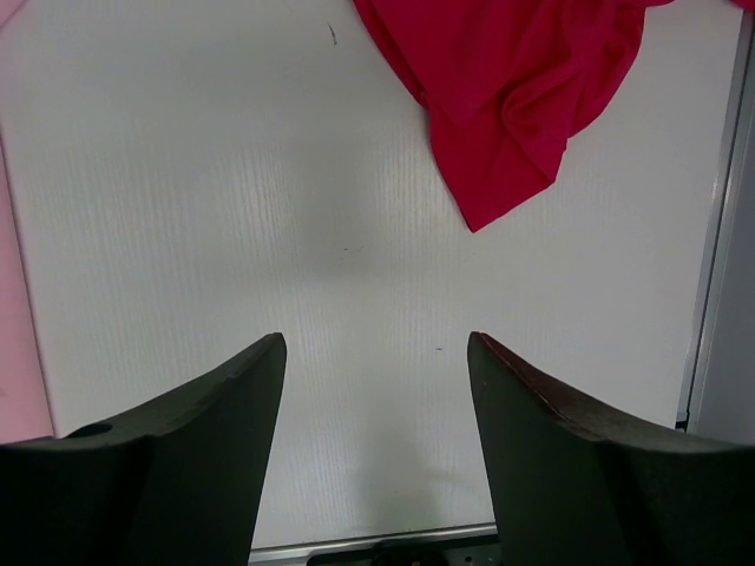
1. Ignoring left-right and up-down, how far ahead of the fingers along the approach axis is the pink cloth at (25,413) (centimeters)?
Around 6.7 centimeters
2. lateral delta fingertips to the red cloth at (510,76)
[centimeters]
8.5 centimeters to the right
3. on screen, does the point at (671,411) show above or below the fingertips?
Below
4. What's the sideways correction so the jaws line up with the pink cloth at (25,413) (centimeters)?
27.1 centimeters to the left
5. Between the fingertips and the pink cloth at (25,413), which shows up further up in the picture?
The fingertips
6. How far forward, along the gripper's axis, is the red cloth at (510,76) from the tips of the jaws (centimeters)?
Around 20.9 centimeters
